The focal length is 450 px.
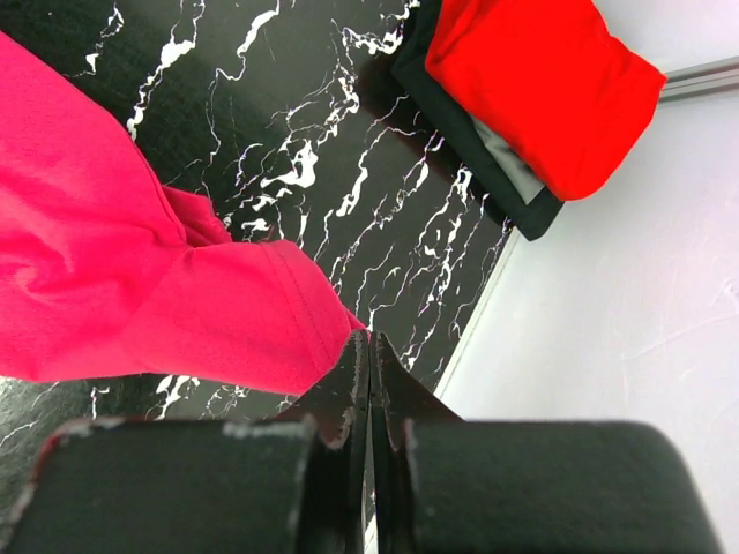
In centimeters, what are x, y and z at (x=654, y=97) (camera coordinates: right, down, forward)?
(28.2, -18.6, 44.9)

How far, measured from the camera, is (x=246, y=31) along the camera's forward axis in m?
0.346

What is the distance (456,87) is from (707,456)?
36.2cm

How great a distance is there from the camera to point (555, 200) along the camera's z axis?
518 mm

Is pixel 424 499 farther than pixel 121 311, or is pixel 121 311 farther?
pixel 121 311

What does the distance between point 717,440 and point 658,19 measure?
0.434 m

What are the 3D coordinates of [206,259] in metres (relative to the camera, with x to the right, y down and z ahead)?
(-0.093, -0.013, 0.251)

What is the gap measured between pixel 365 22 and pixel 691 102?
39.5 cm

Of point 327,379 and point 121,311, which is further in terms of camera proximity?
point 121,311

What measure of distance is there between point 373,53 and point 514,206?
8.70 inches

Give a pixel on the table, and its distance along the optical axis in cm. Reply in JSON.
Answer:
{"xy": [289, 150], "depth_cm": 37.8}

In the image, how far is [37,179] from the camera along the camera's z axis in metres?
0.255

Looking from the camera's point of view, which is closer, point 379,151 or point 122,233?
point 122,233

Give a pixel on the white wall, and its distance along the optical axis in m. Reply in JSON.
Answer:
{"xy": [601, 380], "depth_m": 0.440}

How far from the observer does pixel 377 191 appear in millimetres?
431

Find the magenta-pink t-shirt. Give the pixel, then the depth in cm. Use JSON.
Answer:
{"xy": [139, 266], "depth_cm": 26.0}

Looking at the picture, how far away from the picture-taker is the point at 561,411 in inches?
17.79

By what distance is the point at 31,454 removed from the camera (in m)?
0.306

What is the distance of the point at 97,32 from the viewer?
0.295 meters

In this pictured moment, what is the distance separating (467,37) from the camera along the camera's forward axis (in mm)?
364
